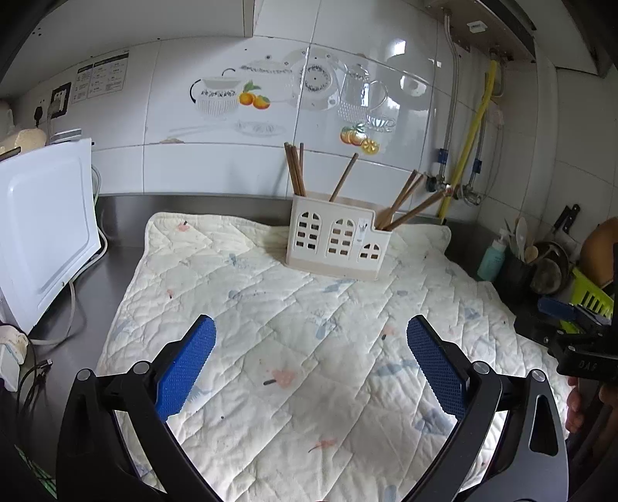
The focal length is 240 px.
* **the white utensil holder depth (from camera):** 432 mm
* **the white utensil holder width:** 187 mm
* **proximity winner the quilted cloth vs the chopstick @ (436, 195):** the quilted cloth
